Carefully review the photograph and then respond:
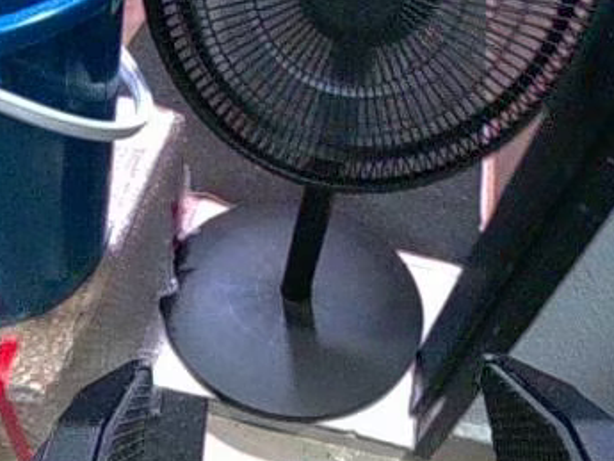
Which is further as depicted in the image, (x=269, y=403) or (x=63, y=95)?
(x=269, y=403)

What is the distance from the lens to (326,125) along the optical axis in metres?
0.598

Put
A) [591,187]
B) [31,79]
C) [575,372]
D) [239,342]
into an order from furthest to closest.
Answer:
[239,342] > [575,372] > [591,187] > [31,79]

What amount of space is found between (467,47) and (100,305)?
0.355m

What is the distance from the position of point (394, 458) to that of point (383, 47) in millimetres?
509

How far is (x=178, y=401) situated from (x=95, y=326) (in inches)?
9.96

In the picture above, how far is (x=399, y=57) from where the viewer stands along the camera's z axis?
0.561 meters

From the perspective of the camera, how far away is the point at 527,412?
3.77 inches

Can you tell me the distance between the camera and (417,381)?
85.4cm

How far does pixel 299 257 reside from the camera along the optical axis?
2.742ft

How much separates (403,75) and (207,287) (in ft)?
1.452

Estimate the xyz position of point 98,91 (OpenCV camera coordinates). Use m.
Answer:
(-0.127, -0.083, 0.433)

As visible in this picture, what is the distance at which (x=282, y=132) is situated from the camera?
60.4 cm

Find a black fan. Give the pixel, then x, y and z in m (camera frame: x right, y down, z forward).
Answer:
(360, 25), at (0.037, -0.149, 0.549)

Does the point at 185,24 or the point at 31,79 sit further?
the point at 185,24

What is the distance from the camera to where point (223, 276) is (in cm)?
92.9

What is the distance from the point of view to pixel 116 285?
62.8cm

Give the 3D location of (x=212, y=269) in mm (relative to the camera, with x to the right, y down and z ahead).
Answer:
(-125, 52, 935)
